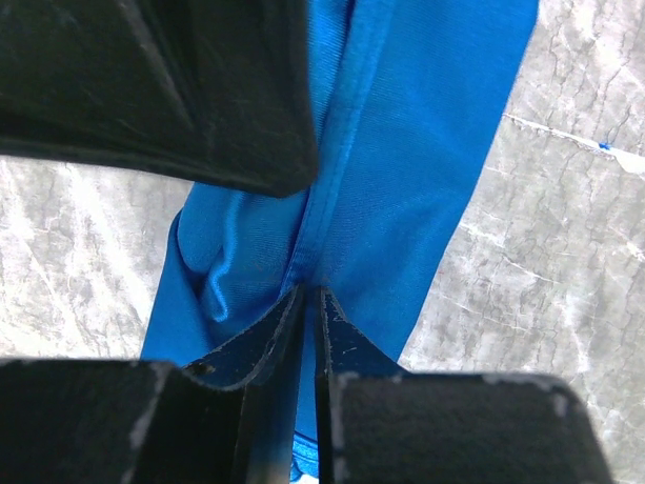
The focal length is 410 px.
**Question:** Find the depth of the spot at pixel (x=164, y=244). (Unit: meters) Just the number.
**Answer:** 0.149

**Question:** Find the depth of the spot at pixel (x=552, y=147). (Unit: meters) Just the number.
**Answer:** 0.144

**Question:** Find the depth of the spot at pixel (x=537, y=64). (Unit: meters) Just the number.
**Answer:** 0.135

**Question:** Find the depth of the spot at pixel (x=16, y=317). (Unit: meters) Just the number.
**Answer:** 0.156

**Question:** Find the depth of the spot at pixel (x=168, y=168). (Unit: meters) Just the number.
**Answer:** 0.082

**Question:** Find the depth of the spot at pixel (x=154, y=17). (Unit: meters) Just the number.
**Answer:** 0.062

